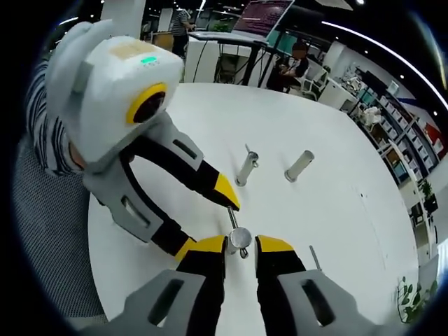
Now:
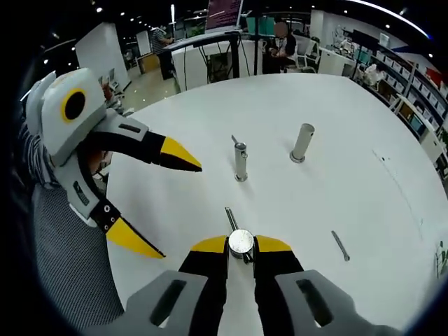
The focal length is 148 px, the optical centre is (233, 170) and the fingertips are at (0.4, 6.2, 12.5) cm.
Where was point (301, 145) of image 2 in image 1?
[298, 167]
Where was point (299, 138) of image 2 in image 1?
[298, 161]
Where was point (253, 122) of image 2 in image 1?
[258, 134]
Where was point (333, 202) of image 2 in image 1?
[314, 222]
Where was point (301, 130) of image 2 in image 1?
[302, 155]
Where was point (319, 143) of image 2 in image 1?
[312, 170]
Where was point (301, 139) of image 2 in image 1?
[299, 163]
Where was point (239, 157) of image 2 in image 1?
[248, 165]
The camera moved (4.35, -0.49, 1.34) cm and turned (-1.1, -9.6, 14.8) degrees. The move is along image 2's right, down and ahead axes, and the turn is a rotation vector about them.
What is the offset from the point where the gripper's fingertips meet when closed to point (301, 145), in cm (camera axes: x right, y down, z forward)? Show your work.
Same point in image 1: (298, 167)
Lens distortion: small
Corrected for the turn = (298, 167) rotated by (1.1, 9.6, -14.8) degrees = (326, 142)
Shift in x = 326 - 301 = 25 px
Pixels from centre = 326 - 233 = 93 px
Depth = (focal length * move right - pixels from centre * move ahead) / shift = (148 * 4.35 - 93 * 1.34) / 25 = (643.8 - 124.62) / 25 = 519.18 / 25 = 20.8 cm
Right of the camera ~ 10.4 cm
Down from the camera ~ -3.9 cm
From the fingertips = (right, down, depth) - fingertips = (10.4, -3.9, 20.8) - (0.4, 6.2, 12.5) = (10.0, -10.1, 8.3) cm
Between the fingers? no
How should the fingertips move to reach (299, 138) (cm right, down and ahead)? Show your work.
Same point in image 1: (298, 161)
Lens distortion: small
Corrected for the turn = (298, 161) rotated by (1.1, 9.6, -14.8) degrees = (325, 136)
Shift in x = 325 - 299 = 26 px
Pixels from centre = 325 - 233 = 92 px
Depth = (focal length * move right - pixels from centre * move ahead) / shift = (148 * 4.35 - 92 * 1.34) / 26 = (643.8 - 123.28) / 26 = 520.52 / 26 = 20.0 cm
Right of the camera ~ 9.7 cm
Down from the camera ~ -4.8 cm
From the fingertips = (right, down, depth) - fingertips = (9.7, -4.8, 20.0) - (0.4, 6.2, 12.5) = (9.3, -11.0, 7.5) cm
Between the fingers? no
